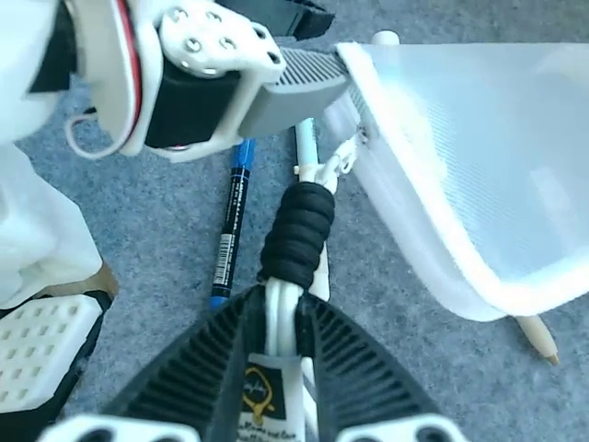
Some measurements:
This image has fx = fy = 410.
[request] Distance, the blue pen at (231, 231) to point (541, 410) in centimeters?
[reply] 18.4 cm
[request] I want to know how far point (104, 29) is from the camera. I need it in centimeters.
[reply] 9.8 cm
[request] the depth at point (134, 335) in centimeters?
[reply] 21.6 cm
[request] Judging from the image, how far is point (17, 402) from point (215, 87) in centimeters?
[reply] 17.8 cm
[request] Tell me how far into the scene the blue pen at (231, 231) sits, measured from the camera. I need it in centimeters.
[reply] 22.8 cm
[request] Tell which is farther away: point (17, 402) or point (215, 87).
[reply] point (17, 402)
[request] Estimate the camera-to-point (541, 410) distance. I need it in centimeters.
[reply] 20.8 cm
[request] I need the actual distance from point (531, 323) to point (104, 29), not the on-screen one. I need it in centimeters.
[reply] 22.6 cm
